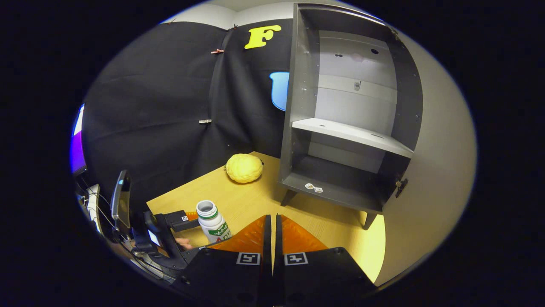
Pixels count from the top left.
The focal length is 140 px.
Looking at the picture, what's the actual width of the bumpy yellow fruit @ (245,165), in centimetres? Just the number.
18.3
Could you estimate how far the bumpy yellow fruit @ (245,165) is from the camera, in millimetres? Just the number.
630
